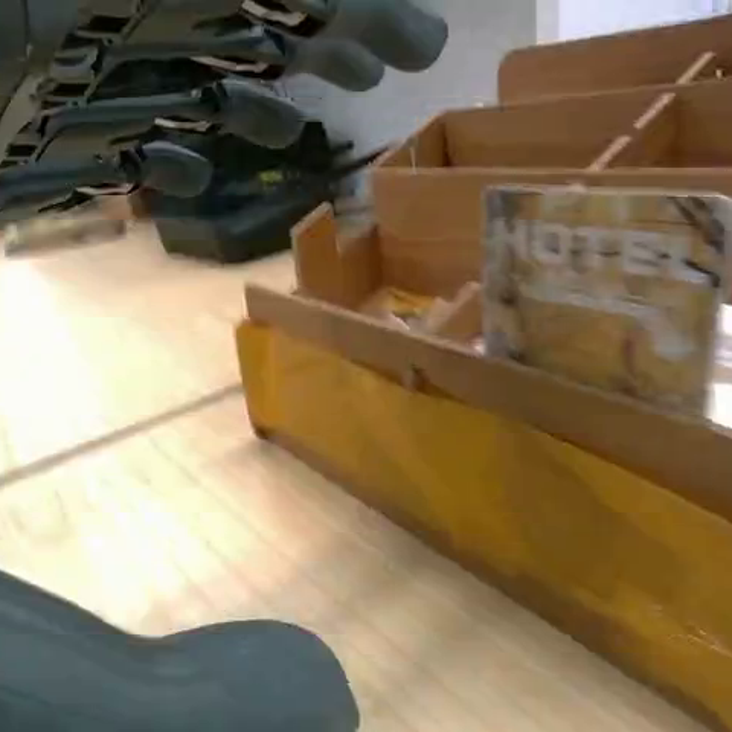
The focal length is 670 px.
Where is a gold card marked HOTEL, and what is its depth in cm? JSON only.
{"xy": [607, 288], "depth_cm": 13.8}
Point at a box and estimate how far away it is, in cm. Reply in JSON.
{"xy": [493, 505], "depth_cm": 18.1}
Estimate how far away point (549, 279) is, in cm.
14.9
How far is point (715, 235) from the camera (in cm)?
11.8
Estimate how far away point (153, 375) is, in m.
0.38
